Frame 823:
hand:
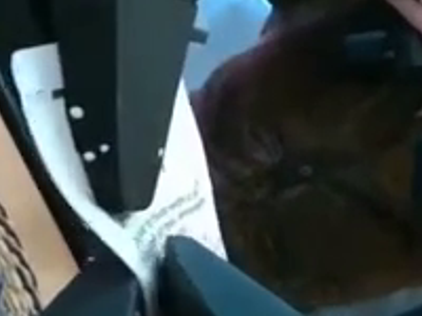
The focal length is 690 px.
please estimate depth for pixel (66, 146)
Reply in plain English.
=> Relative to the camera, pixel (66, 146) sits at a depth of 4.2 in.
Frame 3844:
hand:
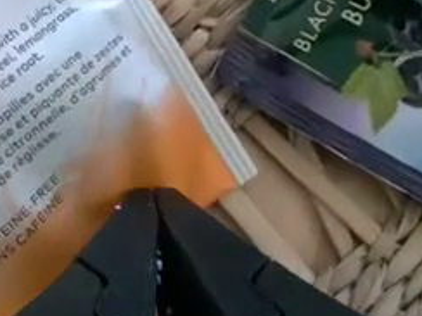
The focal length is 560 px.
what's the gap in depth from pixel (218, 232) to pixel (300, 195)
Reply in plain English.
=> Along the viewing axis, pixel (300, 195) lies beyond pixel (218, 232) by 1.2 in.
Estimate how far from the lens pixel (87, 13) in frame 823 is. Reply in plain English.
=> From where the picture was taken, pixel (87, 13) in frame 823 is about 3.9 in away.
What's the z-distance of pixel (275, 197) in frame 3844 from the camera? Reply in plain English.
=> The camera's distance to pixel (275, 197) in frame 3844 comes out to 4.5 in.
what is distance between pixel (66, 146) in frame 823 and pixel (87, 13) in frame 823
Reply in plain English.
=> Between pixel (66, 146) in frame 823 and pixel (87, 13) in frame 823, the distance is 0.8 in.
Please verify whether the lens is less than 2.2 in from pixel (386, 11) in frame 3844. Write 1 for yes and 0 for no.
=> 0
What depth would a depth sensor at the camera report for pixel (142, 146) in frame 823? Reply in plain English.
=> Looking through the camera, pixel (142, 146) in frame 823 is about 4.3 in away.
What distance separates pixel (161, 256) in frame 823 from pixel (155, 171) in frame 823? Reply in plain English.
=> Measured in 3D, the distance from pixel (161, 256) in frame 823 to pixel (155, 171) in frame 823 is 0.6 in.
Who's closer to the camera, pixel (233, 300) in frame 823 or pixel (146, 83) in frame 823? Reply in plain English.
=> Of pixel (233, 300) in frame 823 and pixel (146, 83) in frame 823, nearest the camera position is pixel (233, 300) in frame 823.
